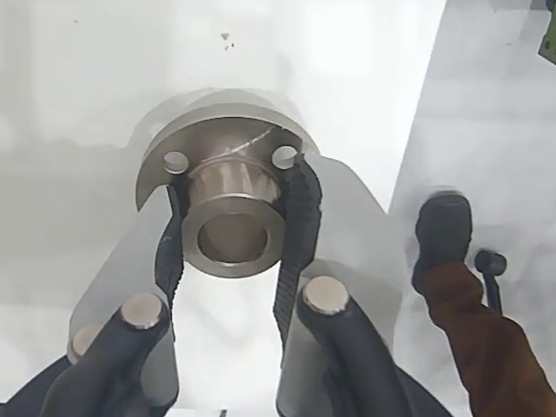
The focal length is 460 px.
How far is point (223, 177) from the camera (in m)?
0.124
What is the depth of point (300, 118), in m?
0.137
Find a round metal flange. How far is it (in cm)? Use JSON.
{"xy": [228, 156], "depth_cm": 12.7}
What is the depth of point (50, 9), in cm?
12.0
